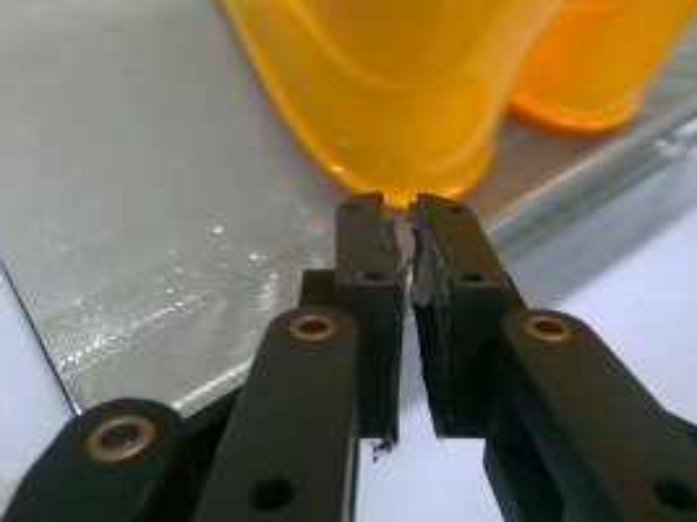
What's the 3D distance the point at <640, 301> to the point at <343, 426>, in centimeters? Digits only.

39.8

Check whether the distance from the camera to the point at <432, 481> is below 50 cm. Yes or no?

yes

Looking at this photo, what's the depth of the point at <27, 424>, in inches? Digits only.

11.9

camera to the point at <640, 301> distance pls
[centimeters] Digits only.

39.9

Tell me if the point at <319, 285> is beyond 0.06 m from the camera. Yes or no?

yes

